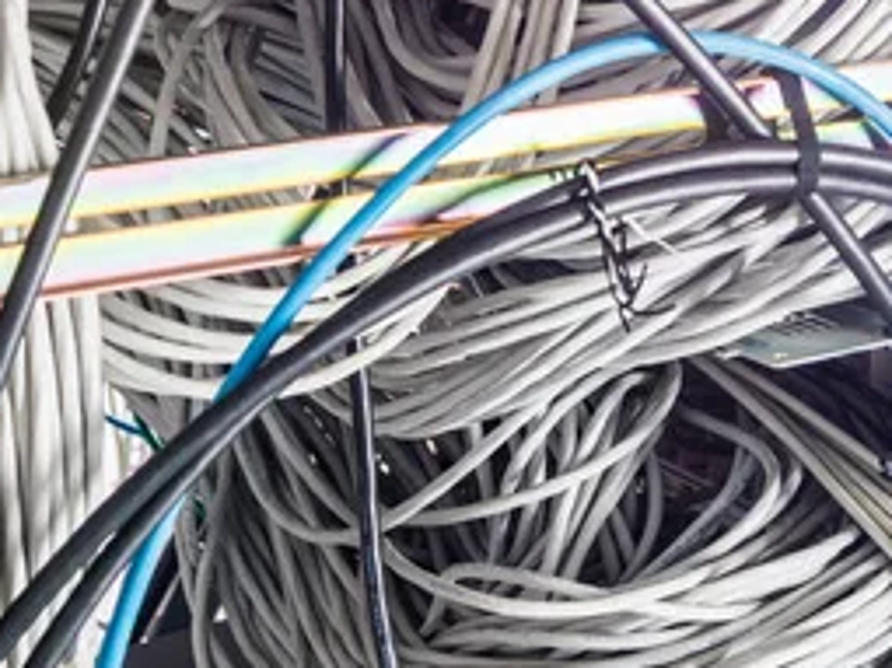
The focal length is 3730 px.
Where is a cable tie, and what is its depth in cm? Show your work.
Location: (610, 250)
Edge pixels: (582, 166), (634, 320)
Span in the image = sqrt((634 - 582)**2 + (320 - 166)**2) = 163 px
Actual span ~ 5.5 cm
Depth = focal length * actual span / span in the image = 3730 * 5.5 / 163 = 125.9 cm
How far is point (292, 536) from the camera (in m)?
1.442
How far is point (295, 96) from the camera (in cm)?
137.2
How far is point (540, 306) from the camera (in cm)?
130.3
